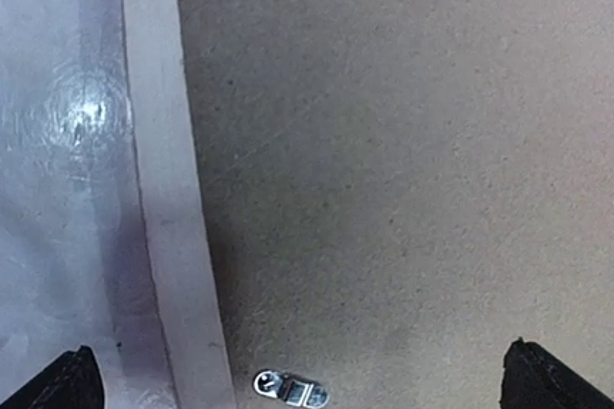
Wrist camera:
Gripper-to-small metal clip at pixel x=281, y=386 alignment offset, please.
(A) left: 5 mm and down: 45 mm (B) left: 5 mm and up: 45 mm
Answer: (A)
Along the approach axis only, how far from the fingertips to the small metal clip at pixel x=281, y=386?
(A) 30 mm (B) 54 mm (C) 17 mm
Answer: (A)
